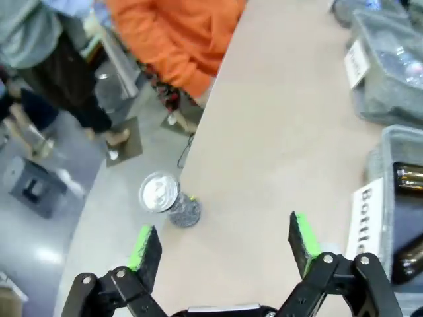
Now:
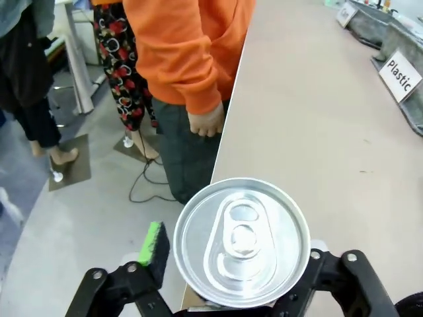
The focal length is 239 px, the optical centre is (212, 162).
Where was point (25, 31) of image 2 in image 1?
[64, 50]
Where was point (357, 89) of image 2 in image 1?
[310, 83]
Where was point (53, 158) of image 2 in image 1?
[107, 140]
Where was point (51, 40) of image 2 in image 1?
[88, 39]
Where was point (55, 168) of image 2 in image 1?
[110, 148]
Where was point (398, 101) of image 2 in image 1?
[351, 88]
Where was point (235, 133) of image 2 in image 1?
[201, 134]
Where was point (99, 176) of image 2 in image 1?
[149, 150]
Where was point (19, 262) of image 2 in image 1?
[84, 230]
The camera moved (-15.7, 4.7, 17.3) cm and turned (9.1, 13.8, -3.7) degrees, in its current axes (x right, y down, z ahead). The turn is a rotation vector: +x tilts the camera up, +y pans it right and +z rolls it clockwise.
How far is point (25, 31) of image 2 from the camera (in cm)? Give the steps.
Same point in image 1: (64, 50)
Lens distortion: too large to triangulate
Depth by eye ≈ 61.1 cm
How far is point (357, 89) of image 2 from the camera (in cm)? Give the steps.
Same point in image 1: (310, 83)
Lens distortion: too large to triangulate
Depth by eye ≈ 35.5 cm
